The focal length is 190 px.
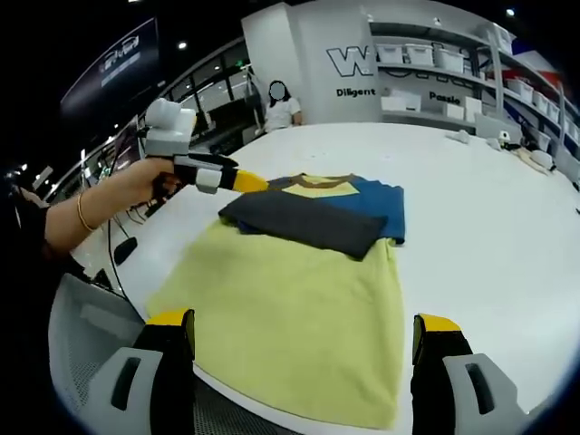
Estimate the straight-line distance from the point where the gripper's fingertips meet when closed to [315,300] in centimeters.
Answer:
8.4

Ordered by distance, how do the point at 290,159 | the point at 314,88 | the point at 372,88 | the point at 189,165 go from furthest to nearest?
1. the point at 314,88
2. the point at 372,88
3. the point at 290,159
4. the point at 189,165

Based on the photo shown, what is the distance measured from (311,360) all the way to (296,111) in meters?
2.345

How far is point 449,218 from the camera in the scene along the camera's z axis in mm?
258

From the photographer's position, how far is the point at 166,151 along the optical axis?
185 mm

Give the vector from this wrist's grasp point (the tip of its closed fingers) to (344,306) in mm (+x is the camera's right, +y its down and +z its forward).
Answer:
(37, 32, 65)

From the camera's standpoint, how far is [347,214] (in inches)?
11.99

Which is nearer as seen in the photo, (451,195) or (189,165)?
(189,165)

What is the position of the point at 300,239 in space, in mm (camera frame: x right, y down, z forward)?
(0, 19, 286)

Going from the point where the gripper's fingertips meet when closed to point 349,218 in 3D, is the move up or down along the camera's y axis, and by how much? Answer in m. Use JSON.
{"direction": "up", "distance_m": 0.068}

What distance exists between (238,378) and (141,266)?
13.81 inches

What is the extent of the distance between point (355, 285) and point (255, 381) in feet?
0.509

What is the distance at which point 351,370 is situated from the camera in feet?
0.452

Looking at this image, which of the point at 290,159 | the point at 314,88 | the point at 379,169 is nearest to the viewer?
the point at 379,169

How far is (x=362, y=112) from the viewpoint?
2.172 meters

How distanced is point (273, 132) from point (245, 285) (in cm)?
108.7

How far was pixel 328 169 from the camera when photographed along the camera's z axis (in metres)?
0.480

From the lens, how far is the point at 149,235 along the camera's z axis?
0.422 m

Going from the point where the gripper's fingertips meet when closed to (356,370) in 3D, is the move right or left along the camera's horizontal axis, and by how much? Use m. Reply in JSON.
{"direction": "right", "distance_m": 0.041}

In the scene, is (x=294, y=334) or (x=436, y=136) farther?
(x=436, y=136)

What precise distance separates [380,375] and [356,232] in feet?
0.635

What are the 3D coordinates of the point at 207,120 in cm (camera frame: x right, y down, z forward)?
(-193.6, -221.7, 321.0)

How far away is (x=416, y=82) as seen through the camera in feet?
5.192

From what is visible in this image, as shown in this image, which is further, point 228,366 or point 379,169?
point 379,169

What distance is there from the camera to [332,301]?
201 millimetres

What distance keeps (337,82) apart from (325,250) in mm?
2683

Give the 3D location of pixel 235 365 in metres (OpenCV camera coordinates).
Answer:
(-0.070, 0.148, 0.156)
